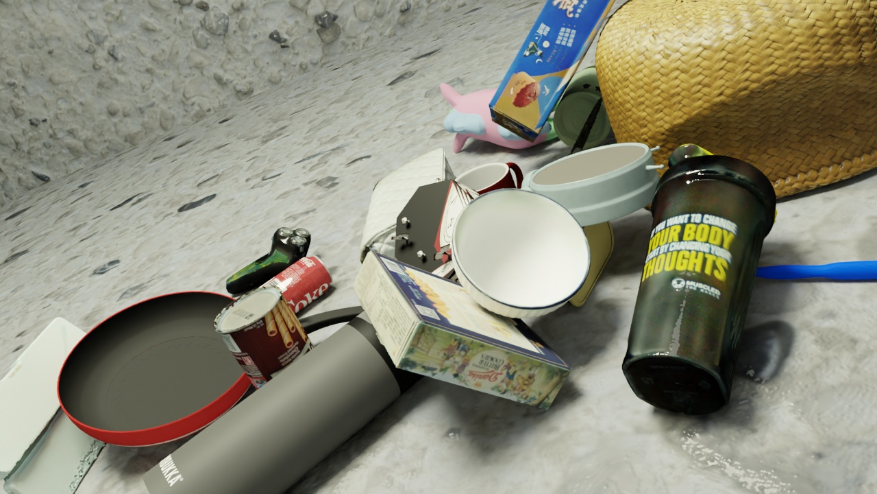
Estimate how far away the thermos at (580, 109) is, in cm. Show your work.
Opposite edges: (587, 67), (587, 149)
Physical size parallel to the image plane: about 11.8 cm
Apparent size = 149 - 67 = 82 px
Focal length: about 630 px
Depth = focal length * physical size / apparent size = 630 * 11.8 / 82 = 90.7 cm
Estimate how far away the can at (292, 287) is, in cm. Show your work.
Opposite edges: (261, 286), (331, 278)
Physical size parallel to the image plane: about 9.0 cm
Apparent size = sqrt((331 - 261)^2 + (286 - 278)^2) = 70 px
Depth = focal length * physical size / apparent size = 630 * 9.0 / 70 = 81.0 cm
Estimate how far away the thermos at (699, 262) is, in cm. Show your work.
Opposite edges: (727, 156), (662, 408)
Physical size parallel to the image plane: about 20.2 cm
Apparent size = sqrt((727 - 662)^2 + (408 - 156)^2) = 260 px
Depth = focal length * physical size / apparent size = 630 * 20.2 / 260 = 48.9 cm
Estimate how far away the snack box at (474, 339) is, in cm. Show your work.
Opposite edges: (354, 288), (569, 374)
Physical size parallel to the image plane: about 19.2 cm
Apparent size = sqrt((569 - 354)^2 + (374 - 288)^2) = 232 px
Depth = focal length * physical size / apparent size = 630 * 19.2 / 232 = 52.1 cm
